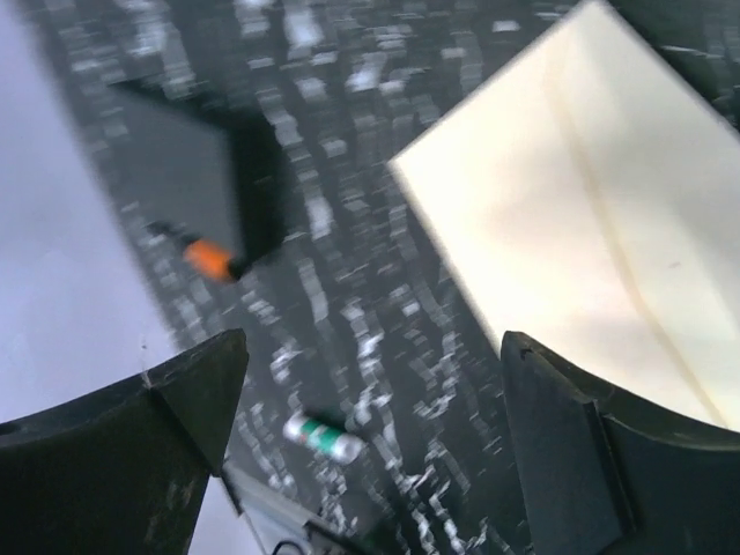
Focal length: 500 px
Prompt: The point at (x=71, y=97) closer than 30cm to the lens? Format: JSON
Response: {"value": false}

Prompt: Distance of the point at (x=190, y=267) from the lens in cm? Format: JSON
Response: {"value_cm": 51}

Prompt: Now find how far the point at (x=586, y=155) is from the point at (x=71, y=97). (Unit: cm) Format: JSON
Response: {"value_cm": 55}

